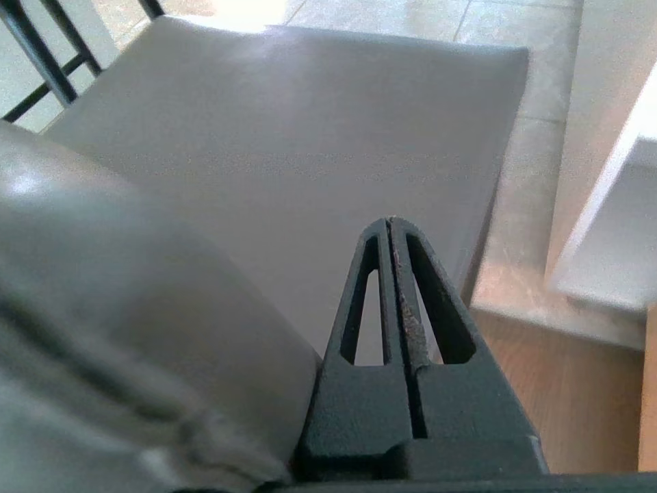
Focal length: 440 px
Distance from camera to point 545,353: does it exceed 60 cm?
Yes.

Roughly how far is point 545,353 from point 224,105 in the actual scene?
71.0 cm.

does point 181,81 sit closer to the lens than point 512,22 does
Yes.

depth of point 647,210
77.0 cm.

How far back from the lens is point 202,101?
34.0 cm.

